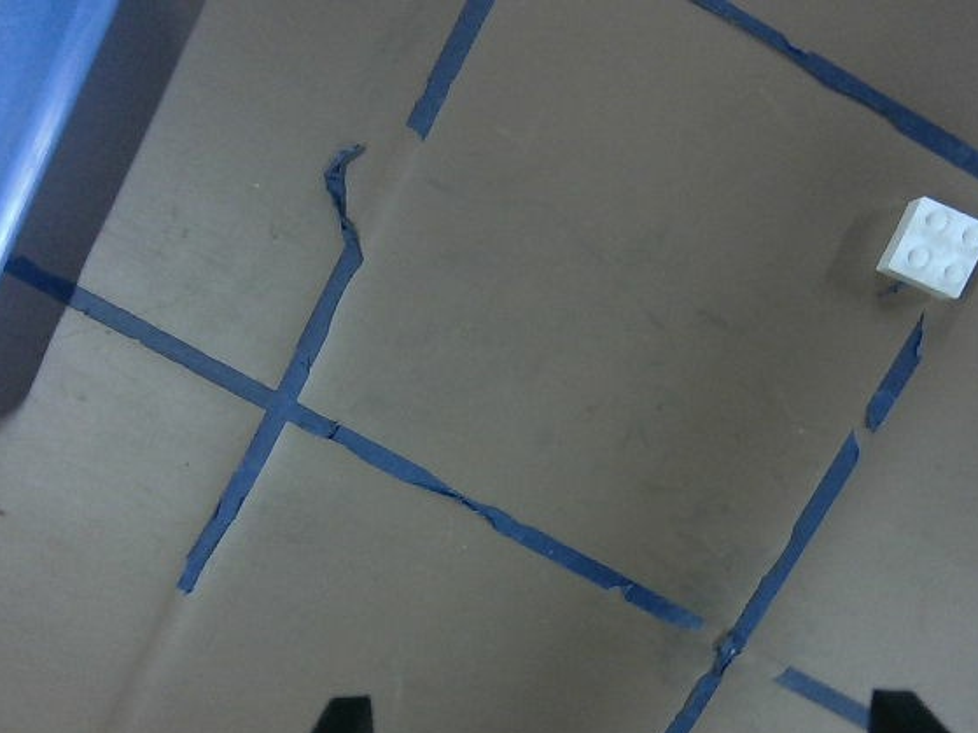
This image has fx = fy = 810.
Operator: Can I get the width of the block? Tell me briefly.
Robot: The true width of the block is 0.035 m.
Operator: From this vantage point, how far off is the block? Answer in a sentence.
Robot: Judging by eye, the block is 0.331 m from the camera.
